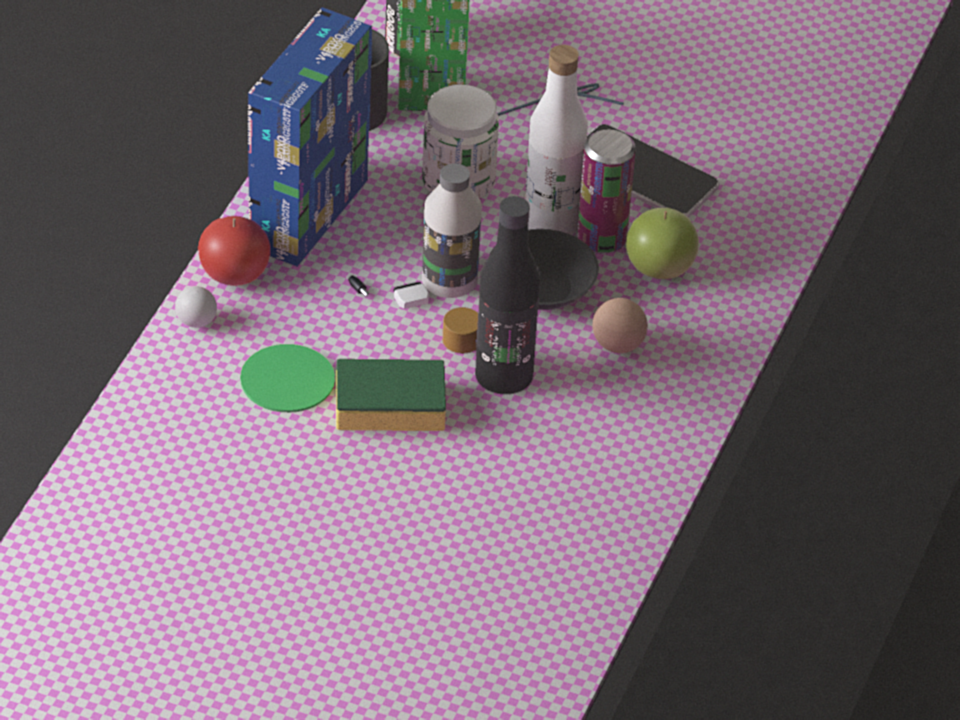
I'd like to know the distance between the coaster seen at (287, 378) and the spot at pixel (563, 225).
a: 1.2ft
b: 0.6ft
a
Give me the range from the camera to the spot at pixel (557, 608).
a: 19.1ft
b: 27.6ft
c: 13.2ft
c
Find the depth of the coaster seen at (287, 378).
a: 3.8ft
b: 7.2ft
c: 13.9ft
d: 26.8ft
c
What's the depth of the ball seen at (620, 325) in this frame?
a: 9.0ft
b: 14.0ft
b
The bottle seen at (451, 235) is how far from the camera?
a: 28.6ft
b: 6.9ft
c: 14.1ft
c
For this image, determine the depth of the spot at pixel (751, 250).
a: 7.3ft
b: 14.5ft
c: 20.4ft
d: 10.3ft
b
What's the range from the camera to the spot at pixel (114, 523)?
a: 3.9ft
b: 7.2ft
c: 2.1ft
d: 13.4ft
d
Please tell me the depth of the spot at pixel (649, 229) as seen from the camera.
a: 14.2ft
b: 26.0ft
a
